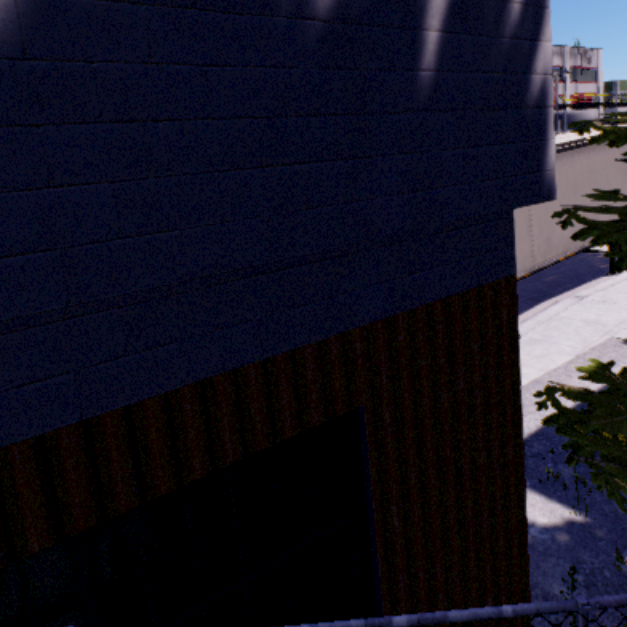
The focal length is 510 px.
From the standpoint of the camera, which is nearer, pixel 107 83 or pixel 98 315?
pixel 107 83

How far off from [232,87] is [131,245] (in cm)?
76

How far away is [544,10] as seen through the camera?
3084mm

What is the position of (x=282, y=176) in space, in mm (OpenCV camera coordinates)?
(-138, -608, 2193)

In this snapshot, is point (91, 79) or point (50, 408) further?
point (50, 408)

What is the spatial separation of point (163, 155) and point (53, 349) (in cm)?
85

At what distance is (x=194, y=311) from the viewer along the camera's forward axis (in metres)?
2.28

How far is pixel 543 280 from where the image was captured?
1497cm

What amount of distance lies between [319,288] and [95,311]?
1.10m

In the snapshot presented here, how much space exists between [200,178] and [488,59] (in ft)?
6.44

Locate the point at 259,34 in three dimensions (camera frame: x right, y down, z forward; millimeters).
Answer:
(-224, -1170, 2009)

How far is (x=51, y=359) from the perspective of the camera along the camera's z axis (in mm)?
1983

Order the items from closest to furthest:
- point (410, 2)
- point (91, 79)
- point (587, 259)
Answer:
point (91, 79) → point (410, 2) → point (587, 259)

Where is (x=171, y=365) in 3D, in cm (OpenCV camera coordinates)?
(-62, 21, 227)

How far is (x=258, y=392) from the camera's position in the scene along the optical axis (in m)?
2.56

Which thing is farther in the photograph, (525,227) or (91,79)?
(525,227)

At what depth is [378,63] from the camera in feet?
7.84

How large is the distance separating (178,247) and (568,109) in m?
70.5

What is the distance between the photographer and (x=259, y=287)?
246cm

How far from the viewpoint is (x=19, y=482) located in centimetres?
201

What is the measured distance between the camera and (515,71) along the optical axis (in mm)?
3009

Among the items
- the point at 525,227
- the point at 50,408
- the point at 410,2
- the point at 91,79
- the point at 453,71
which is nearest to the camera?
the point at 91,79

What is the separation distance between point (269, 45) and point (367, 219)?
0.93m
